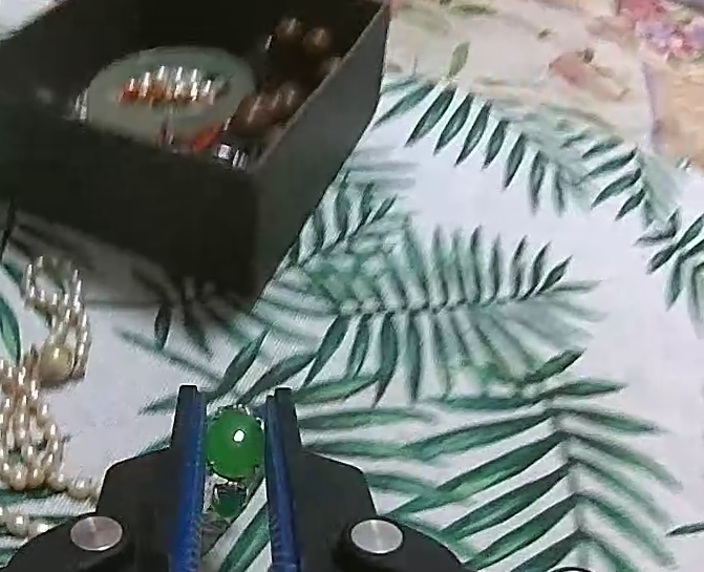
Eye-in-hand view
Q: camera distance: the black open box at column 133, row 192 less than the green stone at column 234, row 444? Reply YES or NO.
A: NO
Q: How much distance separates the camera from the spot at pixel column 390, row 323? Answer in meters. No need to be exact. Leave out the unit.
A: 0.21
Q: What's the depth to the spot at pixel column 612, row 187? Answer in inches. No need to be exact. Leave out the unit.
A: 11
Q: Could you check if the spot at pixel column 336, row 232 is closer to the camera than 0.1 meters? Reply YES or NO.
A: NO
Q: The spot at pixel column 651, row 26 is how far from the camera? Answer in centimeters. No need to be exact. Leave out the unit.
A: 111
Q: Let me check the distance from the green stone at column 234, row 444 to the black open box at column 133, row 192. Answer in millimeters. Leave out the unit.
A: 105
